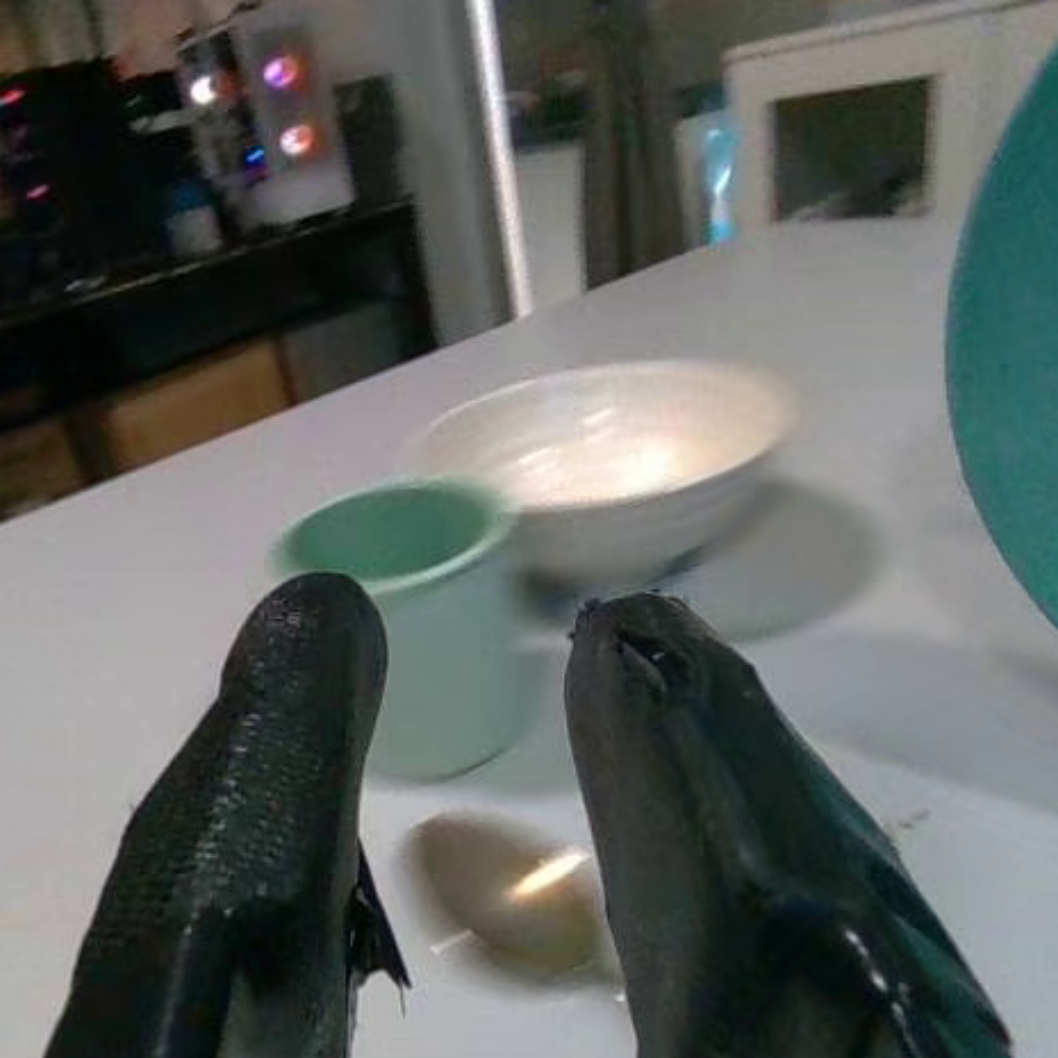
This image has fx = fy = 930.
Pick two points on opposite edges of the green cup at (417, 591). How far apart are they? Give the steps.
True size ~ 10.8 cm
Opposite edges: (370, 489), (495, 757)
Size in pixels = sqrt((495 - 370)**2 + (757 - 489)**2) = 296 px
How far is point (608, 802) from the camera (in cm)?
9.0
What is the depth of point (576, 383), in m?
0.467
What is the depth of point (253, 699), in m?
0.074
